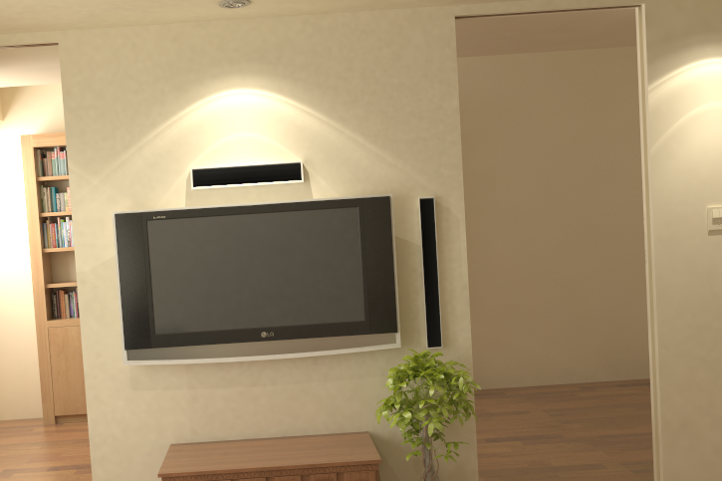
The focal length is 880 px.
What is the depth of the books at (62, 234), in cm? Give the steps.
Edges: (62, 217), (62, 246)
Real span ≈ 25.0 cm
Apparent span = 246 − 217 = 29 px
Depth = focal length × real span / apparent span = 880 × 25.0 / 29 = 758.6 cm
